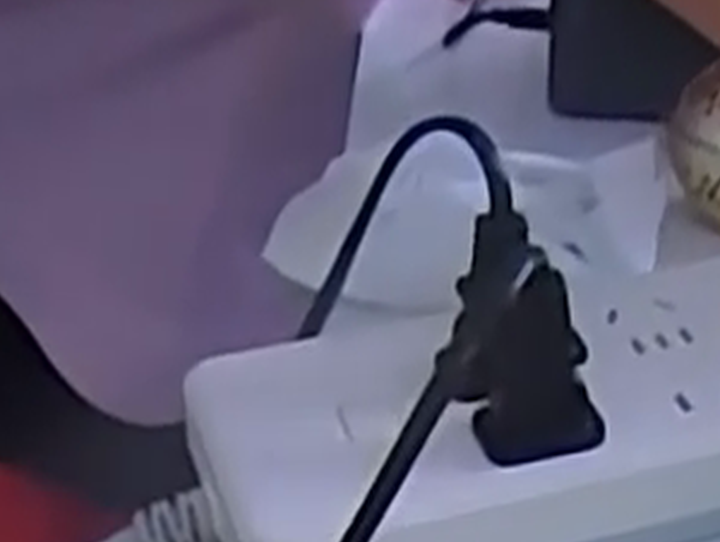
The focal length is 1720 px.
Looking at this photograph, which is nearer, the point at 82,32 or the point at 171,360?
the point at 82,32

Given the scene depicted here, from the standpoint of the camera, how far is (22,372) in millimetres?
818

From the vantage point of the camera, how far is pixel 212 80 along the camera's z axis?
0.657 meters

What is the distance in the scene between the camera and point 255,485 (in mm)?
379

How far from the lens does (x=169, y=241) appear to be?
0.733 metres

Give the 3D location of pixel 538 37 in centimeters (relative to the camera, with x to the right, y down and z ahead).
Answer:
(6.2, -8.1, 59.8)

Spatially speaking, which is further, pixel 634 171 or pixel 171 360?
pixel 171 360

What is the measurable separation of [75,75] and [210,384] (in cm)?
30.1

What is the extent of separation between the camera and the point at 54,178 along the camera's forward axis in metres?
0.728

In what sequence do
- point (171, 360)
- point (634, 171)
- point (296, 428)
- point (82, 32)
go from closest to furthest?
point (296, 428) → point (634, 171) → point (82, 32) → point (171, 360)

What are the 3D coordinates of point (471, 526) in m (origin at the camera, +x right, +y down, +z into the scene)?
(0.024, 0.054, 0.362)

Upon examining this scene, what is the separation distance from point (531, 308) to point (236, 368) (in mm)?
84

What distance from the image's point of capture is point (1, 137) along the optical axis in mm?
724

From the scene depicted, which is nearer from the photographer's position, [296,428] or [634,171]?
[296,428]

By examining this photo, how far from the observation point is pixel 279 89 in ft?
2.147

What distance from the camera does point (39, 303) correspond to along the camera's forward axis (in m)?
0.780

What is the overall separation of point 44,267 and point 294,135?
0.154 meters

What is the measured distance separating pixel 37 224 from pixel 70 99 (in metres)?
0.079

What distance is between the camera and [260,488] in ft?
1.237

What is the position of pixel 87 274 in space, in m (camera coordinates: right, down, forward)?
(-0.118, 0.002, 0.763)

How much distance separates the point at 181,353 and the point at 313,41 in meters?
0.198

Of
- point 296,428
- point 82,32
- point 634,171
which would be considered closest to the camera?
point 296,428

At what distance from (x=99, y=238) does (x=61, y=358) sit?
0.240 ft
